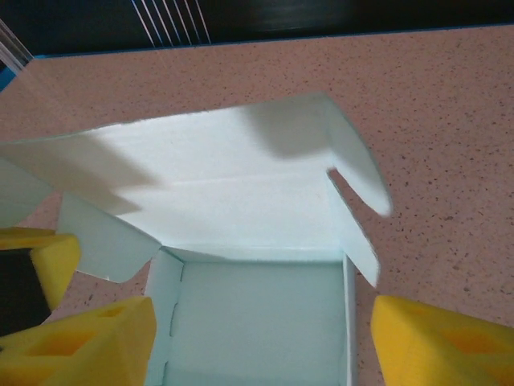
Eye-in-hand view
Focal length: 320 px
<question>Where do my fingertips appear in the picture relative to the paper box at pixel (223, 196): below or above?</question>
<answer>below</answer>
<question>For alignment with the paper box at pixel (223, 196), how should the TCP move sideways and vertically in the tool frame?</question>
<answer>1.9 centimeters left; 0.1 centimeters up</answer>
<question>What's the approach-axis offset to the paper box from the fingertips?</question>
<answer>roughly 7.6 centimeters</answer>
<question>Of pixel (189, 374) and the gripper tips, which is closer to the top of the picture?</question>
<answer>the gripper tips</answer>
